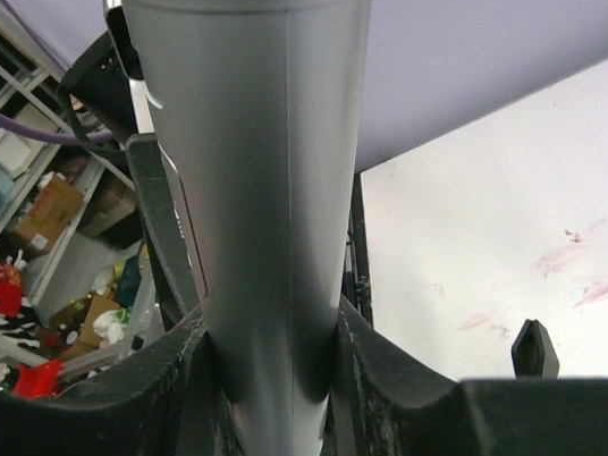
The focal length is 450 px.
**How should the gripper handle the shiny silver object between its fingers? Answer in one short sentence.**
Hold it firmly but gently around its sides so its smooth surface doesn't slip or get scratched.

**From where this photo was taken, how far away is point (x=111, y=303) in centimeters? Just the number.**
218.1

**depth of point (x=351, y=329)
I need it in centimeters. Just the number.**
10.4

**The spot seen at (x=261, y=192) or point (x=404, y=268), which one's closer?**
spot seen at (x=261, y=192)

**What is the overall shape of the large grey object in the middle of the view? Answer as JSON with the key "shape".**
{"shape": "cylindrical"}

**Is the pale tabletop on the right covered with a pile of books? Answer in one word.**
No

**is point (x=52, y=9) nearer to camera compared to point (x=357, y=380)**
No.

